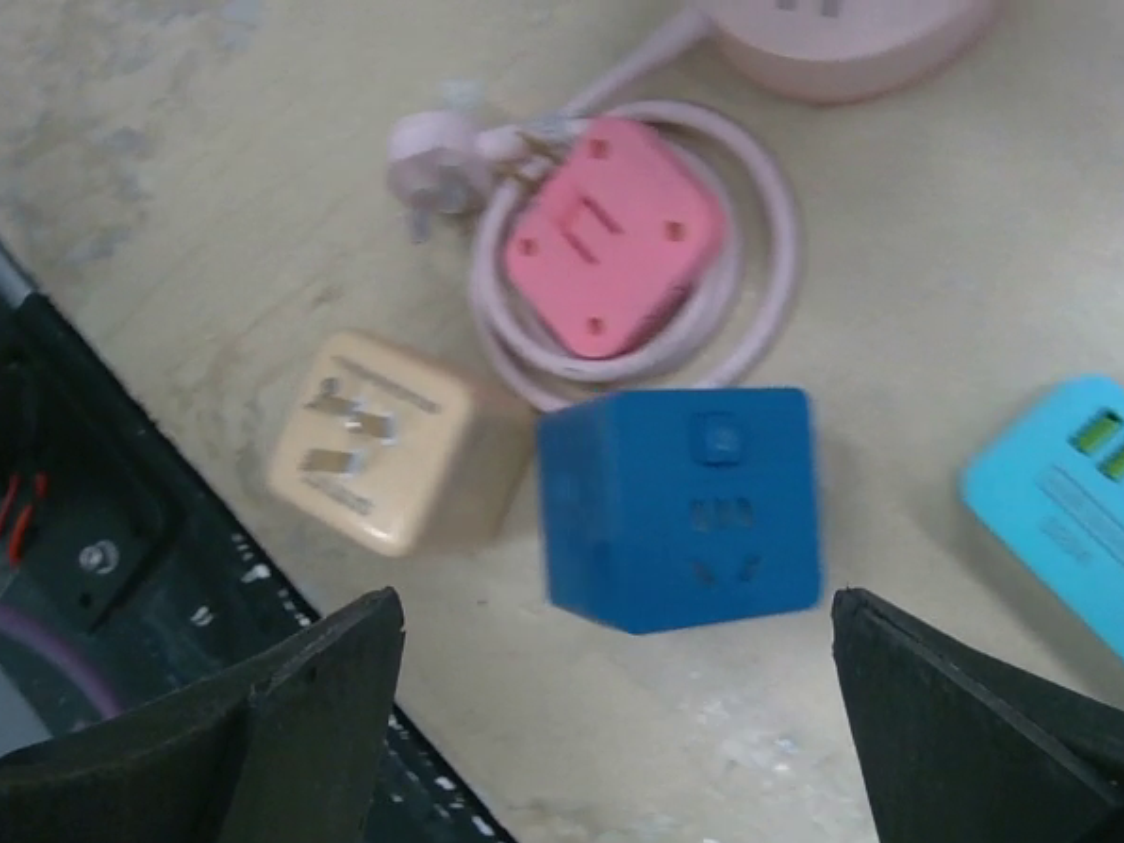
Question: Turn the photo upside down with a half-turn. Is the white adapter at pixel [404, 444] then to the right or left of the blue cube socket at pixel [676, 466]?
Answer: right

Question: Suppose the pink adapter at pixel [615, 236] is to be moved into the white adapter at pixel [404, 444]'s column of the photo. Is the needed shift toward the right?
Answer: no

